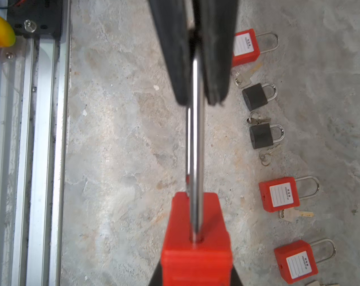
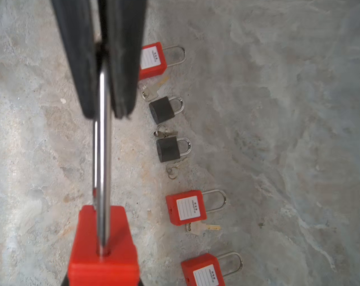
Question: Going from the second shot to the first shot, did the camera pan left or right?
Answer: left

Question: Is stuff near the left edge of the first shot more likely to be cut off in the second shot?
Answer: yes

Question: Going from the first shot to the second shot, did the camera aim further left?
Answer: no

